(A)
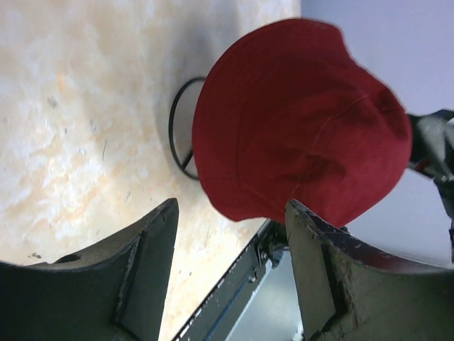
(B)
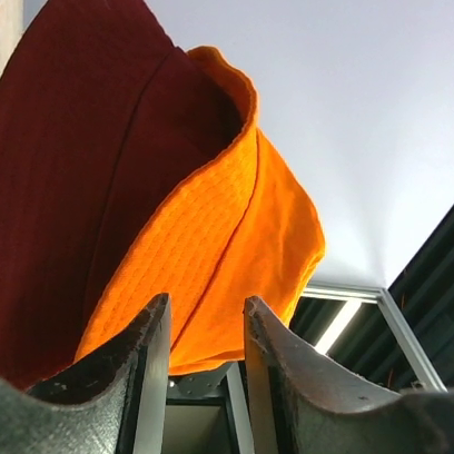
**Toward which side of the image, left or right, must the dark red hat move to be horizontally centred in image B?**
Right.

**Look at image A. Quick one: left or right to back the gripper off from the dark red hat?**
Left.

